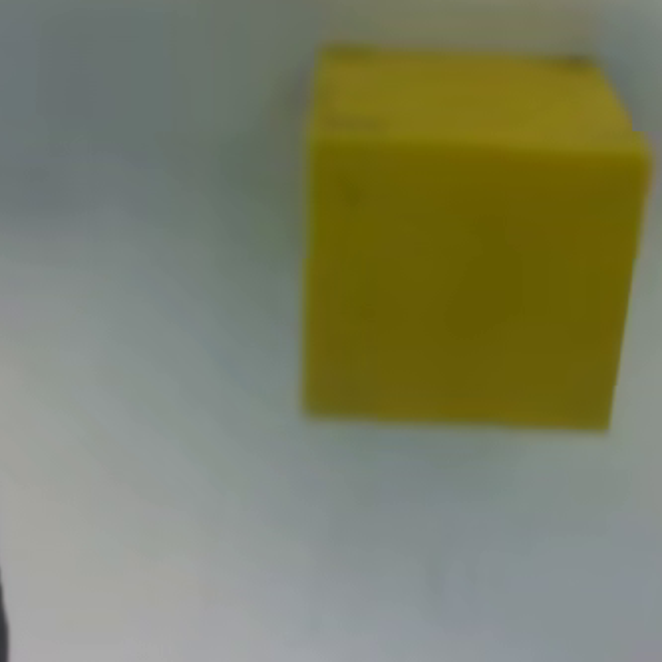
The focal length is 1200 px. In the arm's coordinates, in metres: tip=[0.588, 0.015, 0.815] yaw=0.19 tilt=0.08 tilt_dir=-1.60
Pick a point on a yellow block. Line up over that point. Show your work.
Yellow block: pixel (468, 235)
Spot straight below the gripper: (418, 391)
Offset right in the image ≈ 0.006 m
Offset up in the image ≈ 0.020 m
Image right, in the arm's axes = (cos(yaw), sin(yaw)) = (cos(0.19), sin(0.19)) = (0.982, 0.189)
Image up, in the arm's axes = (-sin(yaw), cos(yaw)) = (-0.189, 0.982)
Move = offset right × image right + offset up × image up = 0.006 × (0.982, 0.189) + 0.020 × (-0.189, 0.982) = (0.002, 0.021) m
New position = tip + move = (0.588, 0.015) + (0.002, 0.021) = (0.590, 0.036) m
Length of the move = √(0.002² + 0.021²) = 0.021 m
Lined up before moving (within 0.02 m)? 0.021 ≥ 0.02, so no
